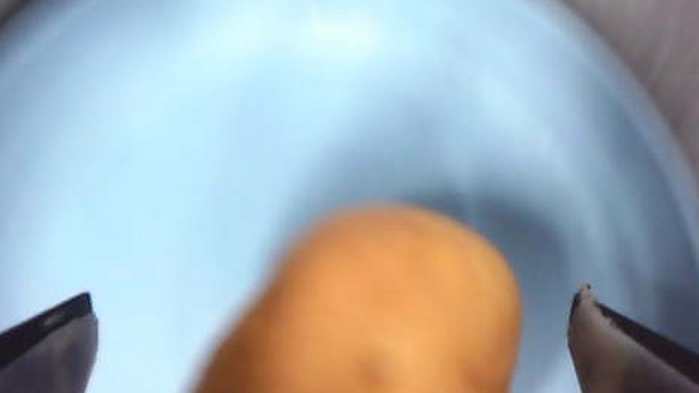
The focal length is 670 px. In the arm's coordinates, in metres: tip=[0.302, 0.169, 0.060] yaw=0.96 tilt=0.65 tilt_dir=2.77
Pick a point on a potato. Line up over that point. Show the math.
Potato: at (356, 371)
Spot straight below the gripper: (335, 311)
Offset right in the image ≈ 0.006 m
Offset up in the image ≈ -0.010 m
Image right, in the arm's axes = (cos(yaw), sin(yaw)) = (cos(0.96), sin(0.96)) = (0.574, 0.819)
Image up, in the arm's axes = (-sin(yaw), cos(yaw)) = (-0.819, 0.574)
Move = offset right × image right + offset up × image up = 0.006 × (0.574, 0.819) + (-0.010) × (-0.819, 0.574) = (0.012, -0.001) m
Target = tip + move = (0.302, 0.169) + (0.012, -0.001) = (0.314, 0.168) m
Distance to move = √(0.012² + (-0.001)²) = 0.012 m
Lined up already (within 0.02 m)? 0.012 < 0.02, so yes
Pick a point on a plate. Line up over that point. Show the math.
Plate: at (144, 152)
Spot straight below the gripper: (335, 311)
Offset right in the image ≈ -0.061 m
Offset up in the image ≈ 0.047 m
Image right, in the arm's axes = (cos(yaw), sin(yaw)) = (cos(0.96), sin(0.96)) = (0.574, 0.819)
Image up, in the arm's axes = (-sin(yaw), cos(yaw)) = (-0.819, 0.574)
Move = offset right × image right + offset up × image up = -0.061 × (0.574, 0.819) + 0.047 × (-0.819, 0.574) = (-0.074, -0.023) m
Target = tip + move = (0.302, 0.169) + (-0.074, -0.023) = (0.228, 0.146) m
Distance to move = √((-0.074)² + (-0.023)²) = 0.077 m
Lined up already (within 0.02 m)? 0.077 ≥ 0.02, so no
